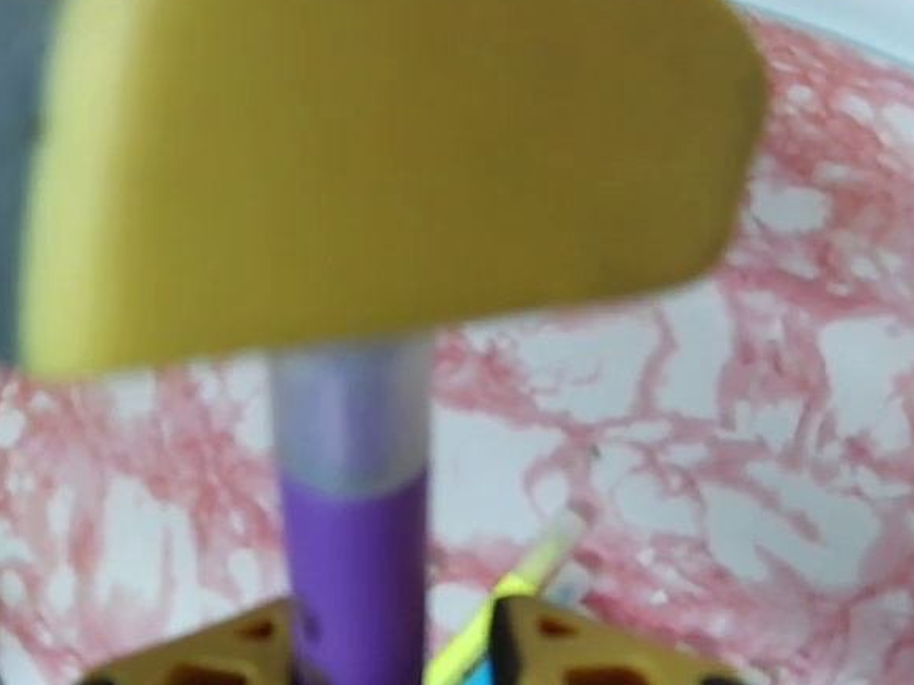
In which direction, rightward or leftward from the camera, would a sideways sweep of the yellow pen at (546,556) bring it into contact with the purple marker at (375,580)? Leftward.
If this photo were flipped top-to-bottom, would the purple marker at (375,580) appear to the right or left of the yellow pen at (546,556)? Left.
